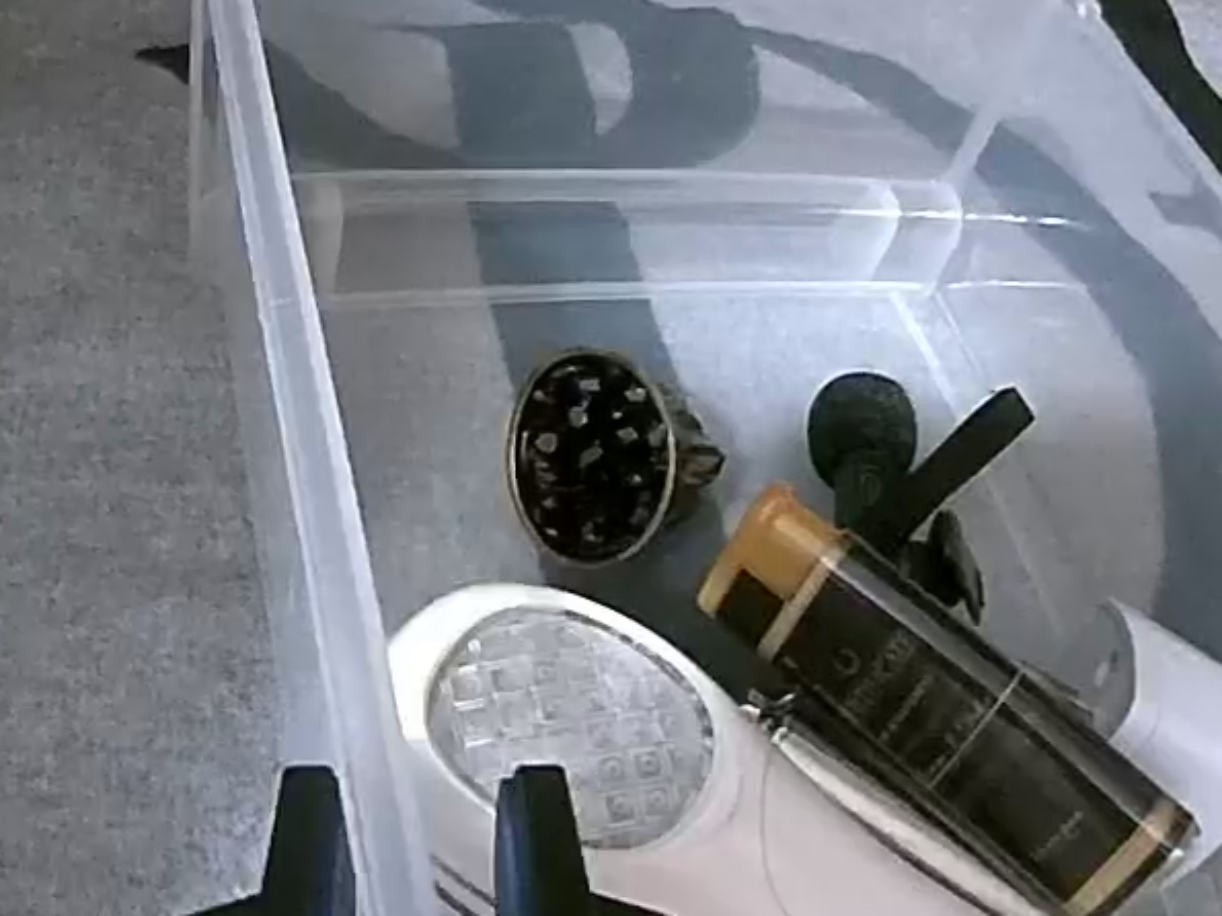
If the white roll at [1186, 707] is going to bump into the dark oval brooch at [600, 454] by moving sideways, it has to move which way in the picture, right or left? left
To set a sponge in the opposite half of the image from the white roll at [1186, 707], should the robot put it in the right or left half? left
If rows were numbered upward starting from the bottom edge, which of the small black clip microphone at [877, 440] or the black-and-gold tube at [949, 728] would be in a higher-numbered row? the small black clip microphone
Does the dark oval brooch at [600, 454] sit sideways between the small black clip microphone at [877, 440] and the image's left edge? yes
